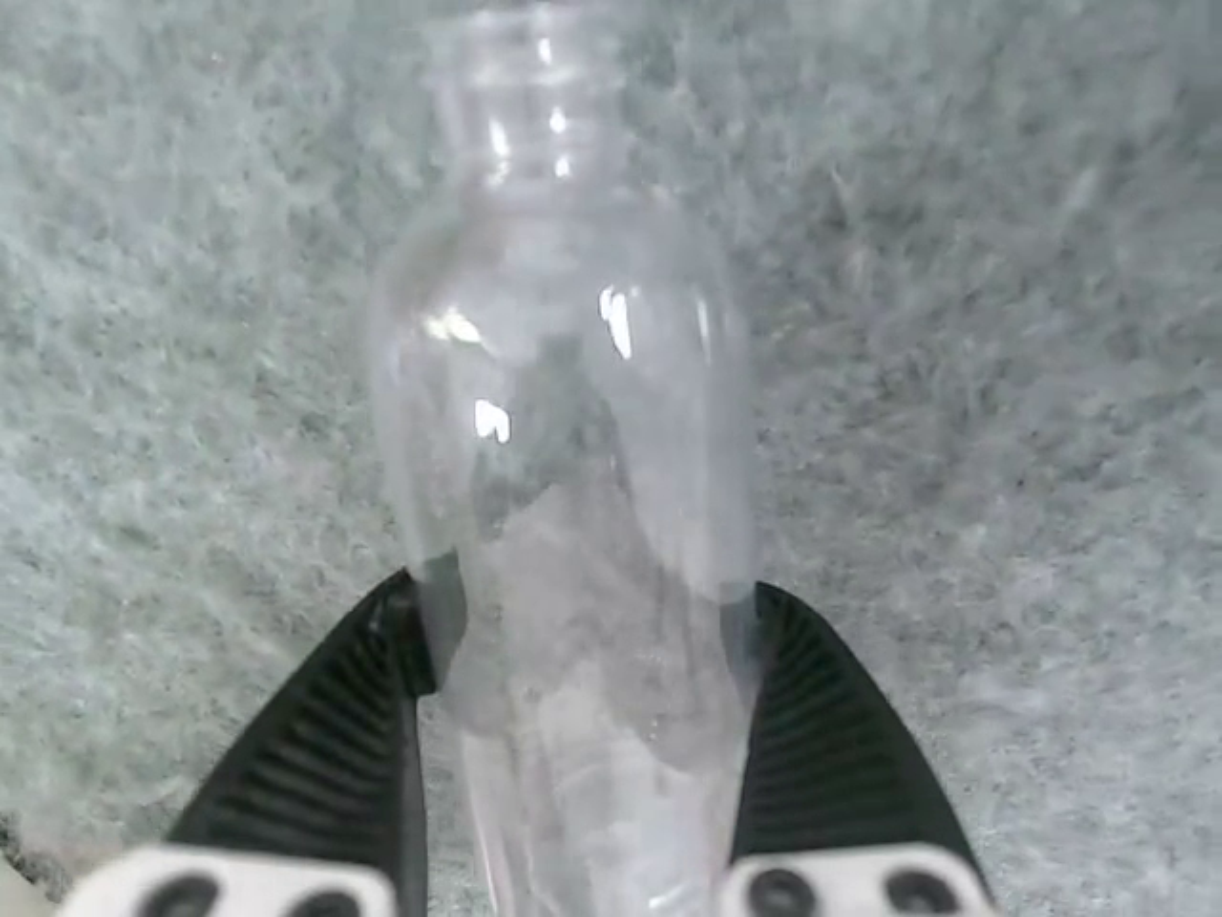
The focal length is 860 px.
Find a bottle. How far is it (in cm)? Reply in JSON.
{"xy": [558, 329], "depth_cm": 12.1}
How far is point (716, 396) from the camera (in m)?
0.127
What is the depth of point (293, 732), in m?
0.094
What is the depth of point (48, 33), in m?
0.118
